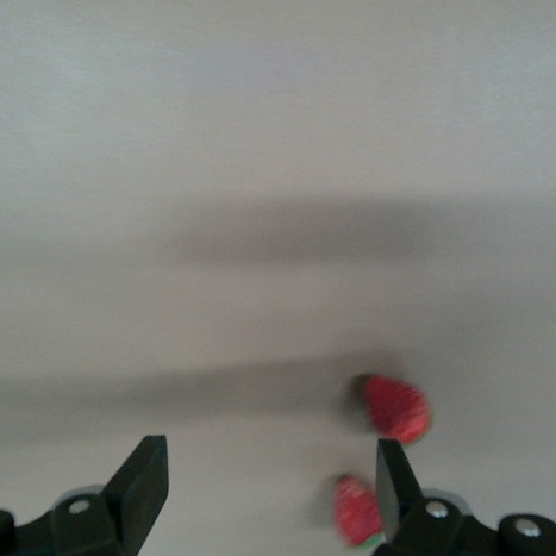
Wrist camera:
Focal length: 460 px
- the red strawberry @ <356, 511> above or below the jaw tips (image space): below
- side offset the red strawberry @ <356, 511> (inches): 1.6 right
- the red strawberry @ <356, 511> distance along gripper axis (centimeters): 8.3
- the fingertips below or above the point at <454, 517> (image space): above
